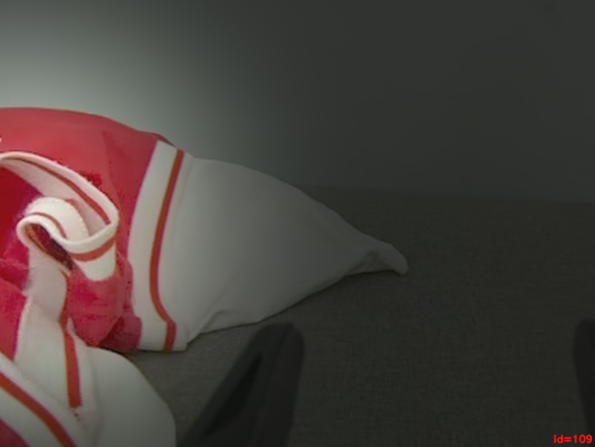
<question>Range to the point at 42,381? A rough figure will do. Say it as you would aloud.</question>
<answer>Twenty-one centimetres.</answer>
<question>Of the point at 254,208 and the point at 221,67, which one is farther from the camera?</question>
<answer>The point at 221,67.</answer>
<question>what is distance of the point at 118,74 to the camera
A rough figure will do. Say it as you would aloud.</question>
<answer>Sixty-six centimetres.</answer>
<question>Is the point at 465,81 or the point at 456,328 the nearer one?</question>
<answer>The point at 456,328.</answer>
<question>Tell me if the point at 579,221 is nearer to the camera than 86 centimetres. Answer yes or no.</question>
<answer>Yes.</answer>
